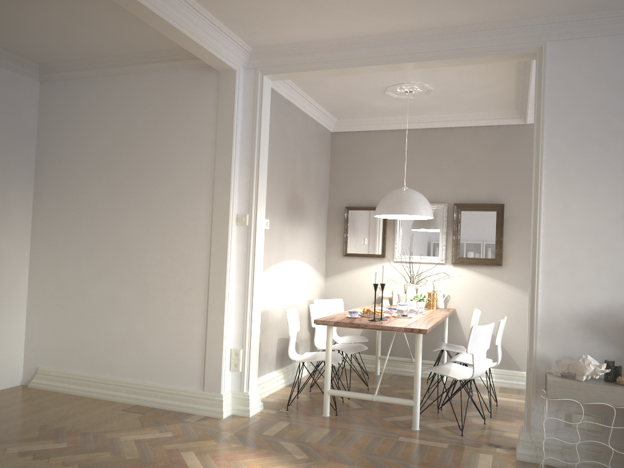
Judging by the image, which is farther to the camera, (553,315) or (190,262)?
(190,262)

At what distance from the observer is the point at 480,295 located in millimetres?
5580

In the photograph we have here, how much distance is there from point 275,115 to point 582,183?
257 centimetres

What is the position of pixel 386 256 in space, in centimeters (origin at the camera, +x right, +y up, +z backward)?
(82, -15, -594)

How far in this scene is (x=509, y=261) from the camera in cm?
550

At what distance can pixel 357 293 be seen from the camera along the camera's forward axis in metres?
6.04

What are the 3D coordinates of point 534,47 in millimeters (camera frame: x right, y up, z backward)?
(1437, 1263, -3495)

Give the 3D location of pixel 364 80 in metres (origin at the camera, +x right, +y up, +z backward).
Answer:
(0.46, 1.42, -4.74)

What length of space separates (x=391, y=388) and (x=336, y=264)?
158 centimetres

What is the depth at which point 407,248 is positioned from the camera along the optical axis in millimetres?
5858

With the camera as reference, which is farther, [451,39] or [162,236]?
[162,236]

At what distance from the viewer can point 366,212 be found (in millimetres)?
6030

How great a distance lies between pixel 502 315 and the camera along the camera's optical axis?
5500mm

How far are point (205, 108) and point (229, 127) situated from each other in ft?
0.90

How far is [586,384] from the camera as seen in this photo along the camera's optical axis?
304 centimetres

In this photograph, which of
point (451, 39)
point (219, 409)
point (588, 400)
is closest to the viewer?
point (588, 400)

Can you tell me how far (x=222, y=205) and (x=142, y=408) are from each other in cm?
168

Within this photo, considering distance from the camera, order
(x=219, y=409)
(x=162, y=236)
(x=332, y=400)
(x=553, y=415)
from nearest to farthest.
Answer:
(x=553, y=415), (x=219, y=409), (x=162, y=236), (x=332, y=400)

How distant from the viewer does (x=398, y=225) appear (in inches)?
232

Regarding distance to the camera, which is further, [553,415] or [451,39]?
[451,39]

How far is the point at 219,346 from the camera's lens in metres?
4.06

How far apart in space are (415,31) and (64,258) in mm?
3363

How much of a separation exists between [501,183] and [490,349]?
1.70m
